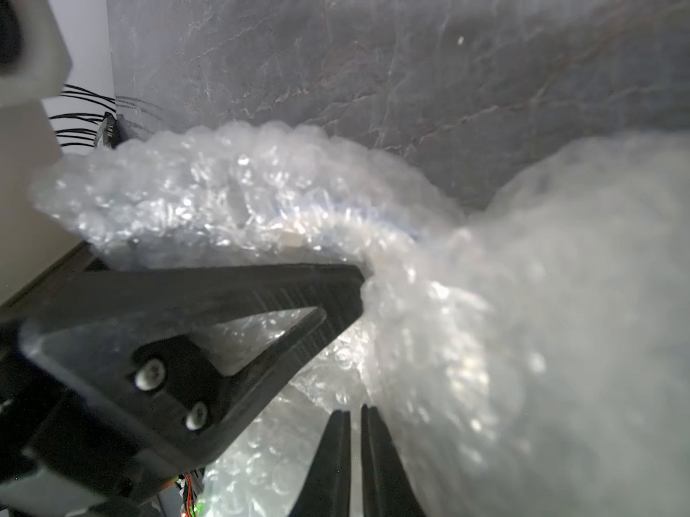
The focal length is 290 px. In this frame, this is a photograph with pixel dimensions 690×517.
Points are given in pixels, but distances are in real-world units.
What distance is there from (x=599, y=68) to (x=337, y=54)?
0.10 m

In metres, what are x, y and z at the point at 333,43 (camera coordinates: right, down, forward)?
(-0.005, -0.091, 0.131)

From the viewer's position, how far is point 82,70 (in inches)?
16.71

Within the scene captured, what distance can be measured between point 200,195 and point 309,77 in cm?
9.8

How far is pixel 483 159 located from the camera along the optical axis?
9.4cm

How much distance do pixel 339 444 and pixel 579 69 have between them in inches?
4.43

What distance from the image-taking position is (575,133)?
0.08 metres

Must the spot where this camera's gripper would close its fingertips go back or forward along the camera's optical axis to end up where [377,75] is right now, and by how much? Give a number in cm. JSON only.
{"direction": "forward", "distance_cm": 2.2}

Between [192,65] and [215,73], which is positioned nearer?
[215,73]

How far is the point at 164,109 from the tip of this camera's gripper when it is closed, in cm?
31.1

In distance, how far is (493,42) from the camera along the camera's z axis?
0.09 m

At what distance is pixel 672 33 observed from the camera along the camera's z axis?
0.206 feet

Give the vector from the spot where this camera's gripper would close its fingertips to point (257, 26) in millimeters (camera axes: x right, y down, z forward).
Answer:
(-54, -174, 71)

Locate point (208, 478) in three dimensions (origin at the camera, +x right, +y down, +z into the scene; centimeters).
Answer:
(-5.5, 8.3, 11.9)

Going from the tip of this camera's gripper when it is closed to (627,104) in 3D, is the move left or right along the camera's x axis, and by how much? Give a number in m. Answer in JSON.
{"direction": "right", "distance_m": 0.066}

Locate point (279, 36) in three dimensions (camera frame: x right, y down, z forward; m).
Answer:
(-0.035, -0.110, 0.155)

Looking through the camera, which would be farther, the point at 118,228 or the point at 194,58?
the point at 194,58

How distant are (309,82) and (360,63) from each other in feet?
0.11

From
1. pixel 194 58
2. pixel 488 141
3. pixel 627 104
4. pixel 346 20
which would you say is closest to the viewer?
pixel 627 104

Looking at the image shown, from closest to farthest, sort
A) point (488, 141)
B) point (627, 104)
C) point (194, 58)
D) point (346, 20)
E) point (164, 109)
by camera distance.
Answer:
point (627, 104) → point (488, 141) → point (346, 20) → point (194, 58) → point (164, 109)

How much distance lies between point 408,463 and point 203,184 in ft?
0.30

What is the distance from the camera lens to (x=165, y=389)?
3.20 inches

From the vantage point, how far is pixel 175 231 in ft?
0.27

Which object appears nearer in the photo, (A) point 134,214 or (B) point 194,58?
(A) point 134,214

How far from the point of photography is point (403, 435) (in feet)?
0.28

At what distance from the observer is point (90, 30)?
16.15 inches

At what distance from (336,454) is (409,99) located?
11.2cm
